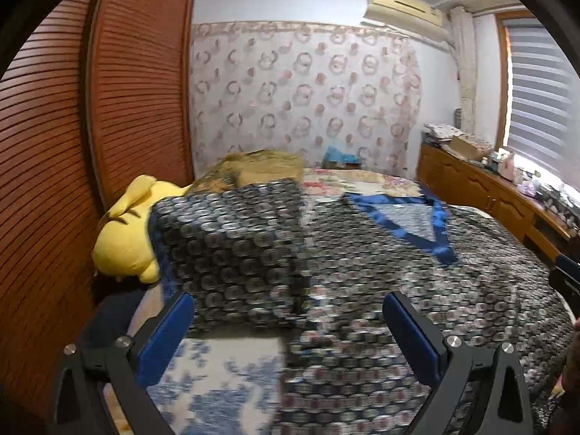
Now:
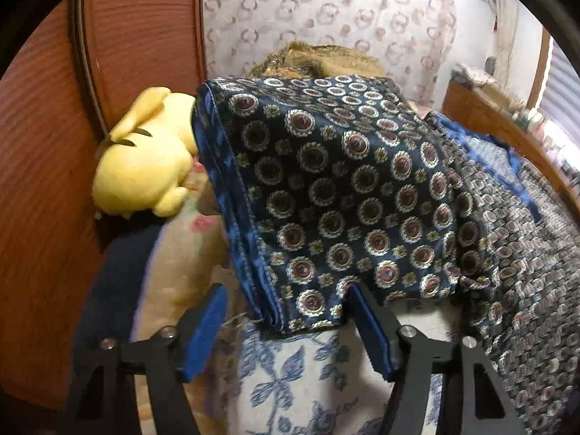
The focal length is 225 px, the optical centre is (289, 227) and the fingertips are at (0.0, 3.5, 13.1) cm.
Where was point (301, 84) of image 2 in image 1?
[213, 197]
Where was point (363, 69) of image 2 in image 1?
[275, 171]
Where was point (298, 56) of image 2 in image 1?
[228, 168]
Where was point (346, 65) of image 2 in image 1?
[262, 170]
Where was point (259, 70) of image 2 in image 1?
[196, 185]
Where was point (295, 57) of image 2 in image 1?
[225, 169]
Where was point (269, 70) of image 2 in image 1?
[201, 186]
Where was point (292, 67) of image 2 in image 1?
[221, 178]
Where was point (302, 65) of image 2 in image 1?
[229, 176]
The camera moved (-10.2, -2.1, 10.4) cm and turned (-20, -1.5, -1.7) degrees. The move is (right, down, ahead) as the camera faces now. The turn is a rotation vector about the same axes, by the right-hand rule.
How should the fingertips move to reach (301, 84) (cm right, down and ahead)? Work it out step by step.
Match in image 1: (213, 197)
Lens distortion: too large to triangulate
Depth ≈ 13.8 cm
Right of the camera ≈ 0.9 cm
Down from the camera ≈ -10.3 cm
Offset = (right, down, depth) − fingertips = (0.9, -10.3, 13.8) − (0.0, 3.5, 13.1) = (0.9, -13.8, 0.7) cm
Would closing now pinch that exact spot? no
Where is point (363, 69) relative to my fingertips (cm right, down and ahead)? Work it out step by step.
Match in image 1: (275, 171)
Lens distortion: too large to triangulate
Depth ≈ 21.8 cm
Right of the camera ≈ 9.3 cm
Down from the camera ≈ -19.8 cm
Offset = (right, down, depth) − fingertips = (9.3, -19.8, 21.8) − (0.0, 3.5, 13.1) = (9.3, -23.3, 8.7) cm
Would closing now pinch that exact spot? no
